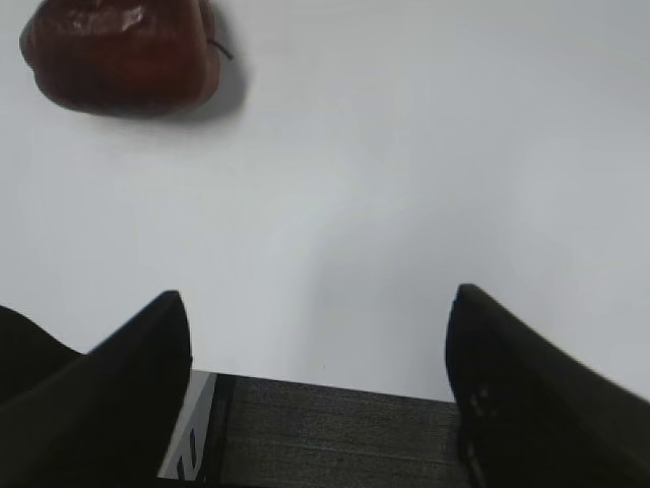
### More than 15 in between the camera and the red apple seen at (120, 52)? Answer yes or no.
no

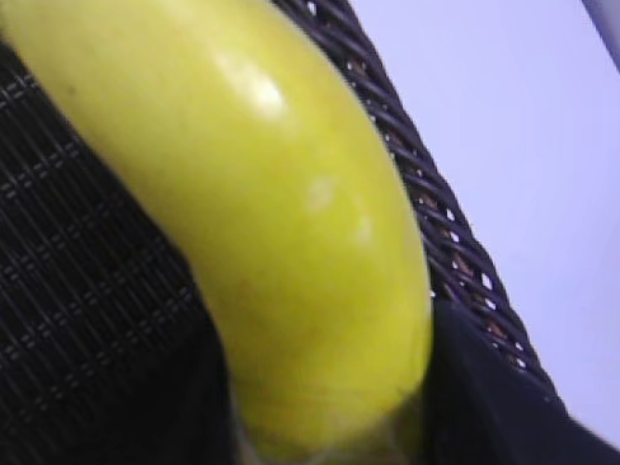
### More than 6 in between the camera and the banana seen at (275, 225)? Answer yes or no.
no

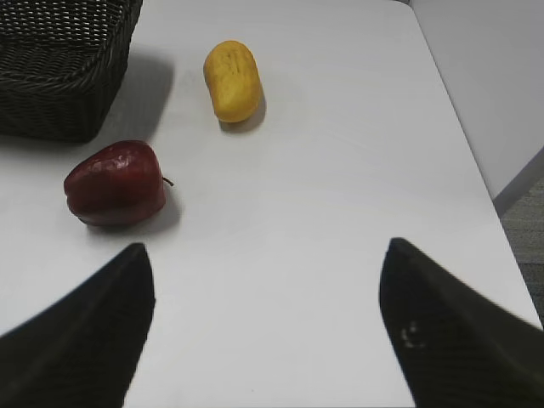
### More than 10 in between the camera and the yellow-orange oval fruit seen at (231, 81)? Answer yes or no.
yes

